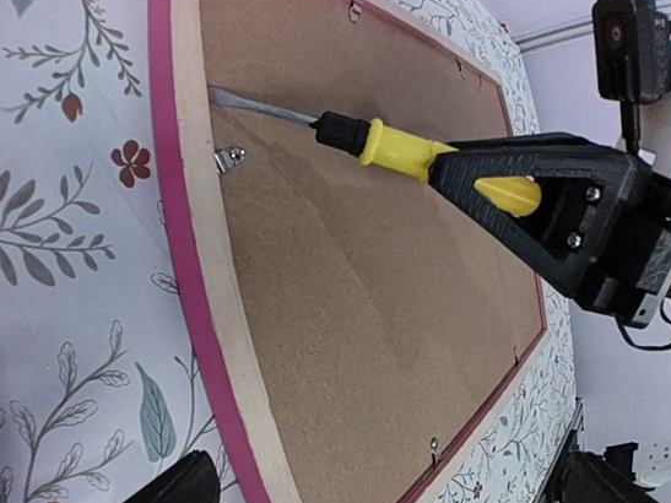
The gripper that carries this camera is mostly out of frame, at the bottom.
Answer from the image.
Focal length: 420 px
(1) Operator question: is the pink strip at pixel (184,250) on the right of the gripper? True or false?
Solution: False.
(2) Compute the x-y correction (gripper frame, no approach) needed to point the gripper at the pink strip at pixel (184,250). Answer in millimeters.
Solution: 71 millimeters to the left, then 36 millimeters up.
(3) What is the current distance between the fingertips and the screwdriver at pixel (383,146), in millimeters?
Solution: Approx. 115 millimeters.
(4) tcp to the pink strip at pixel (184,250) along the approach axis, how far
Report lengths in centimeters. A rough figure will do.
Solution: Approx. 6 centimeters.
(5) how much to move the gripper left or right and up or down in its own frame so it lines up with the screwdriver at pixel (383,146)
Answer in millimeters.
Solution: 3 millimeters to the left, then 63 millimeters up.
